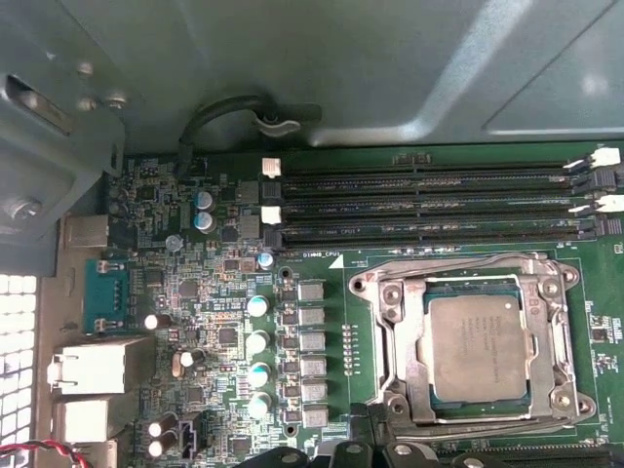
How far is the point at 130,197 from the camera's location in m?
0.176

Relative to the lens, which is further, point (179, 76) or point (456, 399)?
point (456, 399)

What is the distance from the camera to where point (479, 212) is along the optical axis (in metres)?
0.173

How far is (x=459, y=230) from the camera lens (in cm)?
17.3

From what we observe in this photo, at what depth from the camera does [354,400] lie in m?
0.165

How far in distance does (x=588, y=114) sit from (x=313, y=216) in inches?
4.82

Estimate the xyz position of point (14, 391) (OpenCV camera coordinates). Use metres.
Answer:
(-0.096, 0.049, 0.123)

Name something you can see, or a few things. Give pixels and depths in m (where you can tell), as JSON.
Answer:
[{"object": "silvery cpu cover", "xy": [402, 327], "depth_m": 0.162}, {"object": "thin wire lever", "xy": [499, 258]}, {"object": "green motherboard", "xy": [225, 321], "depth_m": 0.169}]

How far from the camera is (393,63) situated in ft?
0.406

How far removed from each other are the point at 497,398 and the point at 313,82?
0.144 metres

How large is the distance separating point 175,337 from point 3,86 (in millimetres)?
113

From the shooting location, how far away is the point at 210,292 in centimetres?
17.0

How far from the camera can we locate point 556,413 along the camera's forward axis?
15.8 cm

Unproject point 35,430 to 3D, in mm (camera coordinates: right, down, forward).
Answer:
(-94, 65, 130)

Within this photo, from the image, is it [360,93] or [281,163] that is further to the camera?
[281,163]

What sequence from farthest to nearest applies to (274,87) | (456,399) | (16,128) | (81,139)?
(456,399), (274,87), (81,139), (16,128)

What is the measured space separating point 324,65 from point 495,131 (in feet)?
0.301

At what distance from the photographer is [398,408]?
0.528ft
